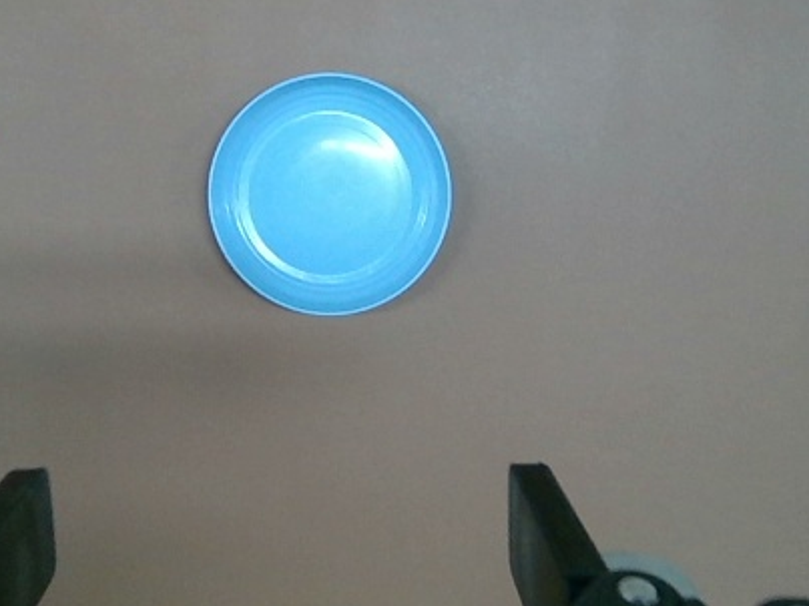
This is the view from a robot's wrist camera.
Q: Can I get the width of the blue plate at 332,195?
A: I'd put it at 19.5 cm.
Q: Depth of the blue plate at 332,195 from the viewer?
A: The depth is 64.5 cm.
